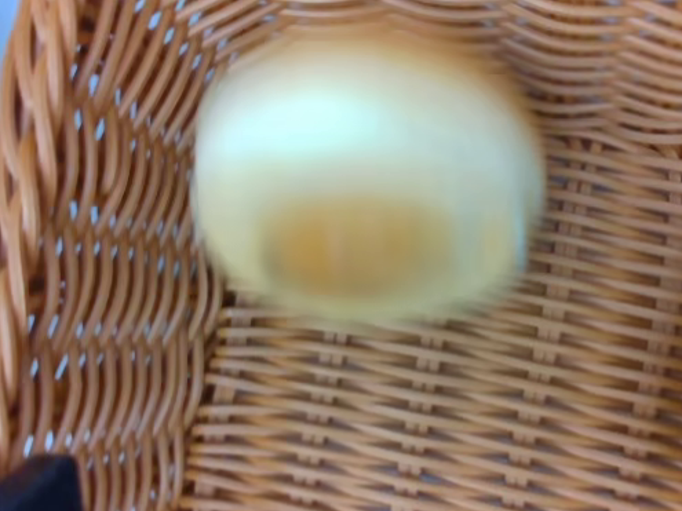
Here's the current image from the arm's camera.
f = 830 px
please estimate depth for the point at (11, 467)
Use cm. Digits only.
15.8
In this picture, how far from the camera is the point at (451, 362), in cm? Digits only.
21.4
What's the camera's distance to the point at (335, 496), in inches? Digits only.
8.5
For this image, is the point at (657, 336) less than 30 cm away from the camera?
Yes
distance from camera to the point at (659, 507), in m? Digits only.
0.207
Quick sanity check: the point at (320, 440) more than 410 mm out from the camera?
No
